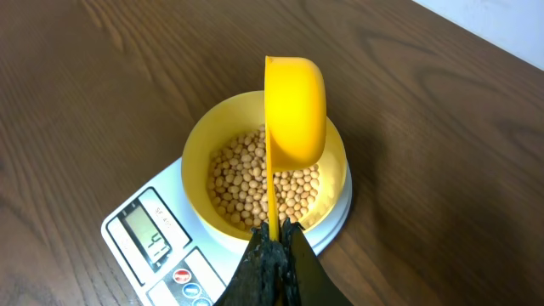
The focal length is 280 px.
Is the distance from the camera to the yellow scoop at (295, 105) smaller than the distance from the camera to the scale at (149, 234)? Yes
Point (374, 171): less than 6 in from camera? No
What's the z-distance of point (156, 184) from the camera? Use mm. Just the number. 258
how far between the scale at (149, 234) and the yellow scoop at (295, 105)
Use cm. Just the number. 19.0
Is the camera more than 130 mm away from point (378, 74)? Yes
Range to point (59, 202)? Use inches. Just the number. 10.9
